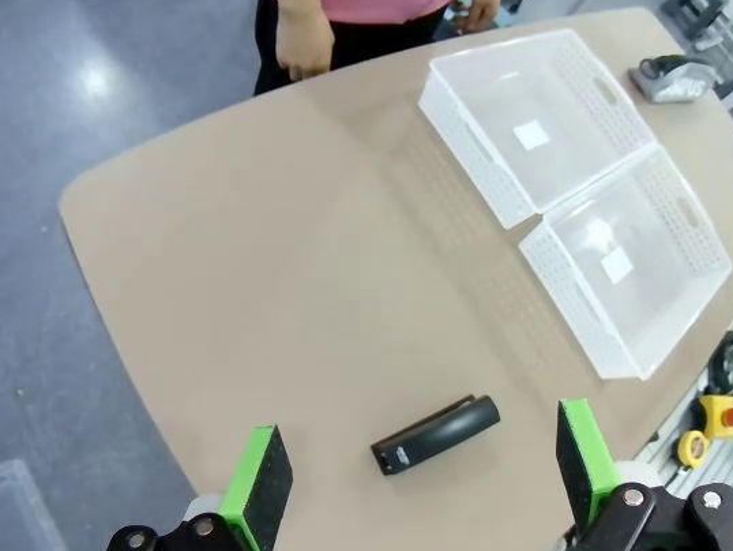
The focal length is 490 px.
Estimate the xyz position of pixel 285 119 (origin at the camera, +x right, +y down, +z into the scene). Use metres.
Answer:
(-0.092, -0.177, 0.537)

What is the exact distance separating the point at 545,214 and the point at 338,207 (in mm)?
222

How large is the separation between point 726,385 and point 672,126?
0.500 meters

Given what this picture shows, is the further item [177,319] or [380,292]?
[380,292]

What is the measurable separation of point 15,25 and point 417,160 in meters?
1.937

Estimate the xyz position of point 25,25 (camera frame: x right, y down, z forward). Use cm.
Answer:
(-137.4, -100.5, 145.8)

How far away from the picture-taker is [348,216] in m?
0.519

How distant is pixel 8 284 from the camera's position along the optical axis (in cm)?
119.4

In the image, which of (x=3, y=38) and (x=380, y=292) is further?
(x=3, y=38)

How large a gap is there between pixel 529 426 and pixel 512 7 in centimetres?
218.2

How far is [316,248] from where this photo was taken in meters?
0.498

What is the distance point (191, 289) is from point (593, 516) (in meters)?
0.421

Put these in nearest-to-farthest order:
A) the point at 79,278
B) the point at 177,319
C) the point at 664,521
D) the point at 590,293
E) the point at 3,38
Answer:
the point at 664,521
the point at 177,319
the point at 590,293
the point at 79,278
the point at 3,38

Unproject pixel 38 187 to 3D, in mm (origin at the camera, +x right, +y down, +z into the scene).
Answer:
(-1035, -281, 1305)

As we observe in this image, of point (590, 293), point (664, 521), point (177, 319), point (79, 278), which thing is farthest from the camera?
point (79, 278)

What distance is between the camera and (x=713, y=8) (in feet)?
7.981

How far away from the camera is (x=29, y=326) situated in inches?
46.42

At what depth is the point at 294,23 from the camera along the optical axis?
0.610 m

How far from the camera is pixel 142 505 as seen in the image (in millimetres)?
1123

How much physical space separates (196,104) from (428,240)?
4.290 feet

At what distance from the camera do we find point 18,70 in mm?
1399

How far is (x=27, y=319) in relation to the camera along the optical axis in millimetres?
1183

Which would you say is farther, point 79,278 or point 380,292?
point 79,278
